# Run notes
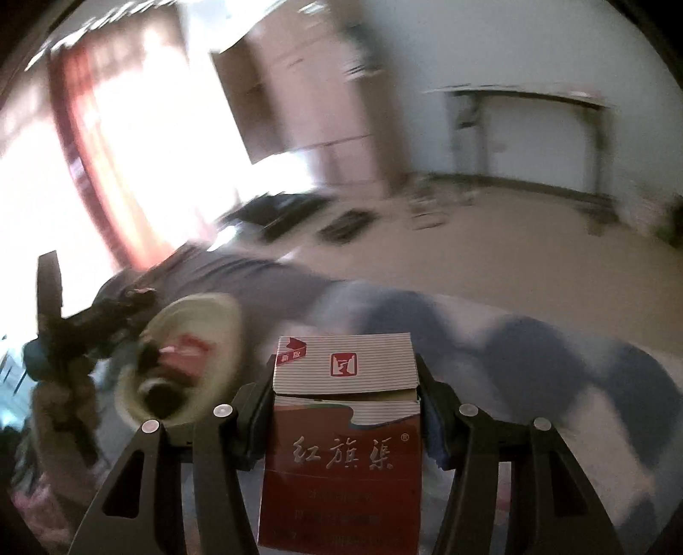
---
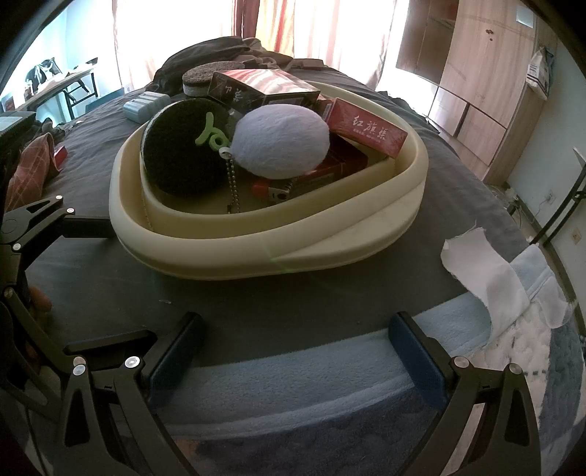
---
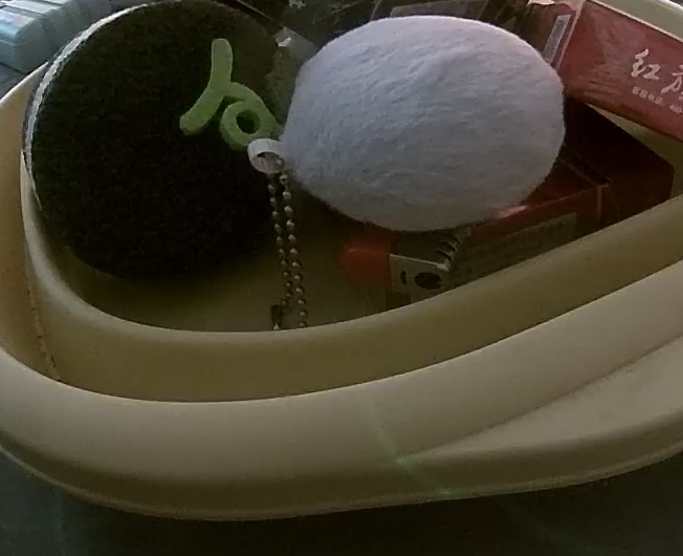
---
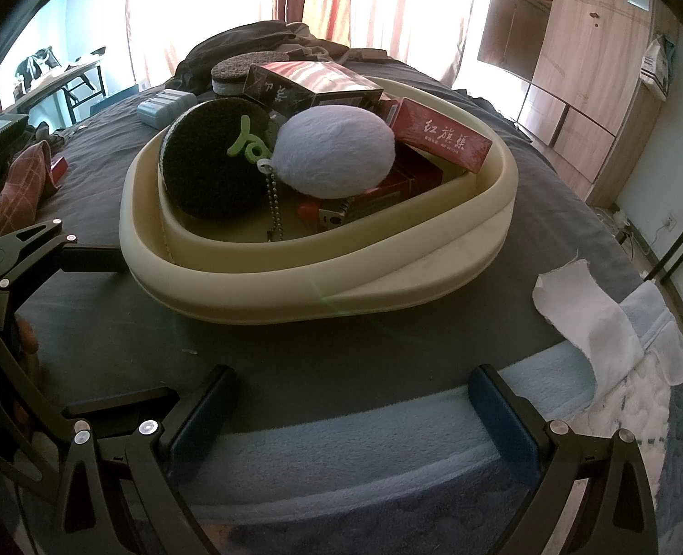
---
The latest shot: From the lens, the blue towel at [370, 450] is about 0.11 m away.
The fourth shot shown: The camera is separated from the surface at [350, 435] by 0.12 m.
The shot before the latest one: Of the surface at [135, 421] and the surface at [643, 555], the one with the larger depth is the surface at [643, 555].
